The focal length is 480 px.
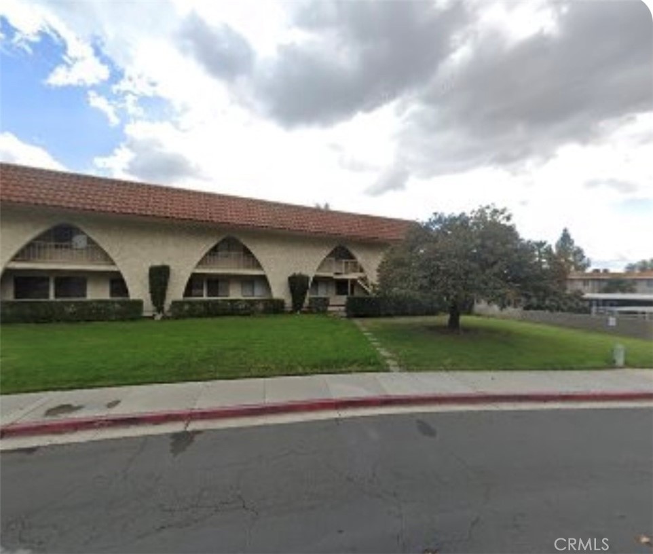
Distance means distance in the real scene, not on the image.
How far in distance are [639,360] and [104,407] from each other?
14.3 meters

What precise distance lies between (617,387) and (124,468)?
9.99m

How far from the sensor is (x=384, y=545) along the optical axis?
4031 millimetres

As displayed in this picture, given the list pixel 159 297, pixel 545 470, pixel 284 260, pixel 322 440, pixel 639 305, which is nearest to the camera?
pixel 545 470

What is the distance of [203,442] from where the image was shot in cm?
664

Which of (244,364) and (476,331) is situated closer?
(244,364)

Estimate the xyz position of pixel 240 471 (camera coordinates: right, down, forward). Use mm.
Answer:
(-999, 2263, 5605)

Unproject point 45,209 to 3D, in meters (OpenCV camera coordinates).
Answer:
(-12.99, -3.13, 22.30)

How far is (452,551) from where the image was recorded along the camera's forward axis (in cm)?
393

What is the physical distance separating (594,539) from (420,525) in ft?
4.88

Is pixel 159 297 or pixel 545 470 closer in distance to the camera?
pixel 545 470

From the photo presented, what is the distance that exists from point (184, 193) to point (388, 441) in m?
22.9

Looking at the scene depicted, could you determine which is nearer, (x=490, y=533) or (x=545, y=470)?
(x=490, y=533)

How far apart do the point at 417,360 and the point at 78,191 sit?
747 inches

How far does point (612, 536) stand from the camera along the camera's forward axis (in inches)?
167

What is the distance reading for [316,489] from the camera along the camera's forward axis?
16.7 feet

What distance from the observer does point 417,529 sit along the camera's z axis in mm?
4285

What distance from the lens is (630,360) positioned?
14109mm

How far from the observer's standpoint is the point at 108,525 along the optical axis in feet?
14.3

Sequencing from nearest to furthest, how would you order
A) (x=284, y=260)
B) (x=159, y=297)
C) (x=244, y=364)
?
1. (x=244, y=364)
2. (x=159, y=297)
3. (x=284, y=260)

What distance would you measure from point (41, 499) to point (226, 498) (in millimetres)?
1882

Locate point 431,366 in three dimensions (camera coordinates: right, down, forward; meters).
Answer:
(2.59, 2.21, 11.91)

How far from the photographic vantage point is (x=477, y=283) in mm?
15453
